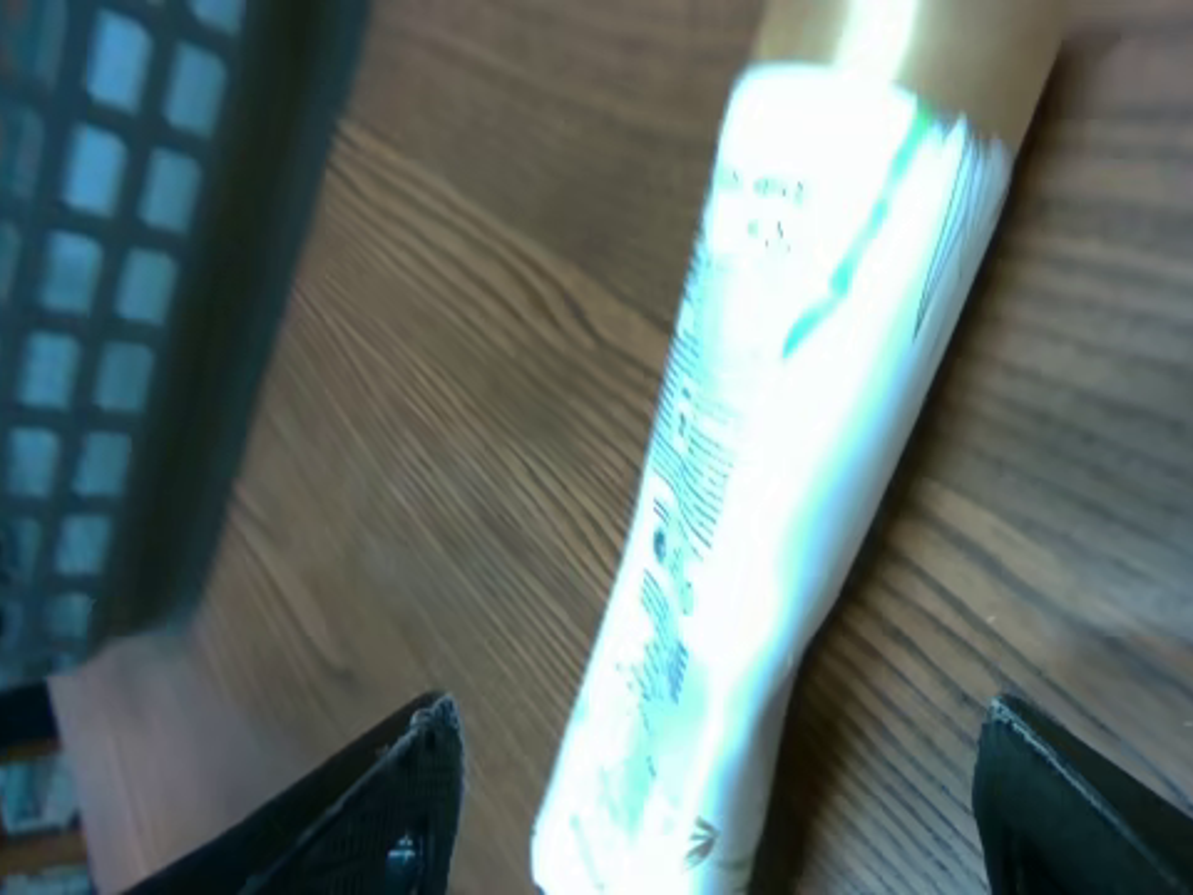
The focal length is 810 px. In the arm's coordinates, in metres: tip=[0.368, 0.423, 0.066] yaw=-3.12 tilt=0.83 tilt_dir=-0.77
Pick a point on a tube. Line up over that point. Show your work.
Tube: at (886, 90)
Where the gripper would land: (943, 670)
Offset right in the image ≈ 0.014 m (as if seen from straight overhead; perspective puts the point's pixel left of the landing spot)
Offset up in the image ≈ 0.086 m
Image right, in the arm's axes = (cos(yaw), sin(yaw)) = (cos(-3.12), sin(-3.12)) = (-1.000, -0.022)
Image up, in the arm's axes = (-sin(yaw), cos(yaw)) = (0.022, -1.000)
Move = offset right × image right + offset up × image up = 0.014 × (-1.000, -0.022) + 0.086 × (0.022, -1.000) = (-0.012, -0.086) m
Goal = tip + move = (0.368, 0.423) + (-0.012, -0.086) = (0.356, 0.337) m
Length of the move = √((-0.012)² + (-0.086)²) = 0.087 m
Lined up to begin with (within 0.02 m)? 0.087 ≥ 0.02, so no
